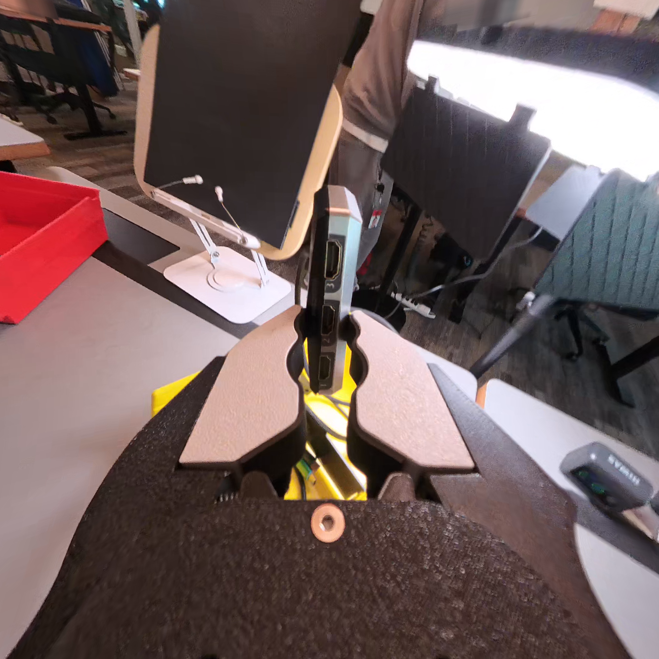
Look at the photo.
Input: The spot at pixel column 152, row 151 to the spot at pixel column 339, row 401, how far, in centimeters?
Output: 50.4
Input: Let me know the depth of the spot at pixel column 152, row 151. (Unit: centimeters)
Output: 45.0
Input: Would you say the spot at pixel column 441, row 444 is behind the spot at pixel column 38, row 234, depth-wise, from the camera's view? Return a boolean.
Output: False
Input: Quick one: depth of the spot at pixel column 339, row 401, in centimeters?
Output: 42.9
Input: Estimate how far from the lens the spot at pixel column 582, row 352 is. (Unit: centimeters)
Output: 169.4
